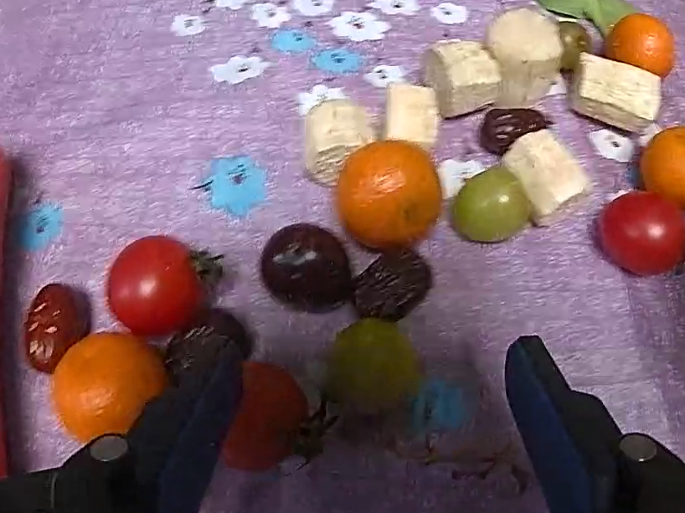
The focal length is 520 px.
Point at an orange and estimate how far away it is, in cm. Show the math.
Position in the image: (387, 195)
Opposite edges: (381, 140), (394, 246)
Size in pixels = √((394 − 381)² + (246 − 140)²) = 107 px
Real size ≈ 3.3 cm
Depth = focal length × real size / size in pixels = 520 × 3.3 / 107 = 16.0 cm
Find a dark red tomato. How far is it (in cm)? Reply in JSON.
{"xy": [642, 228], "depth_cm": 15.9}
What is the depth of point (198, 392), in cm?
8.7
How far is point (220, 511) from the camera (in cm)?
12.8
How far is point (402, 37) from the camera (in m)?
0.238
